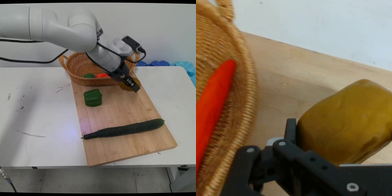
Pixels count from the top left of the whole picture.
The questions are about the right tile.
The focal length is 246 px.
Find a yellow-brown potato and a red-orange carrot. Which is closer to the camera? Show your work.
Yellow-brown potato: at (351, 120), depth ~ 15.8 cm
Red-orange carrot: at (204, 123), depth ~ 26.5 cm
Comparison: 15.8 < 26.5
Closer: yellow-brown potato
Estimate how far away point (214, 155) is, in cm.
27.9
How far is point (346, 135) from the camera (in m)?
0.15
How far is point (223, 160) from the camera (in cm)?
20.9
